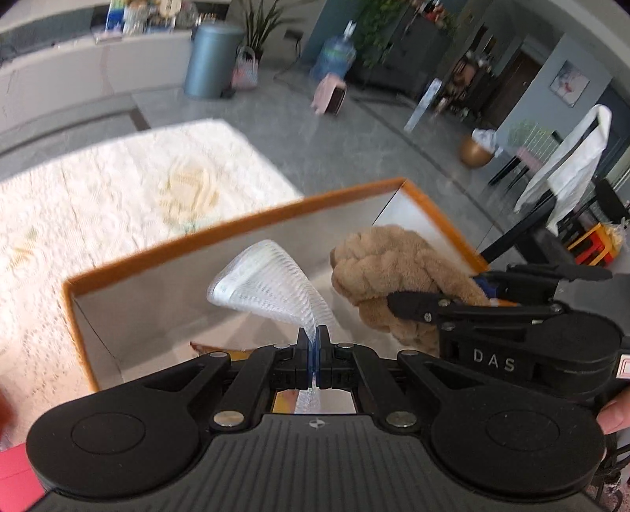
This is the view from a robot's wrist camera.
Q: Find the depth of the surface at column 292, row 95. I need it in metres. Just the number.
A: 1.627
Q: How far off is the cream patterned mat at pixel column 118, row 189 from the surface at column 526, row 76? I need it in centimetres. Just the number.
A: 557.2
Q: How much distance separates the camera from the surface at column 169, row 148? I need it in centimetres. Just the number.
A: 31.7
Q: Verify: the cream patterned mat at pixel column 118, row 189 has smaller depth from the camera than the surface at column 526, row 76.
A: Yes
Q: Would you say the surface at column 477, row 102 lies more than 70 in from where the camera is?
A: Yes
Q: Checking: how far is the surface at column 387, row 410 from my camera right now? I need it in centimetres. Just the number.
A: 6.1
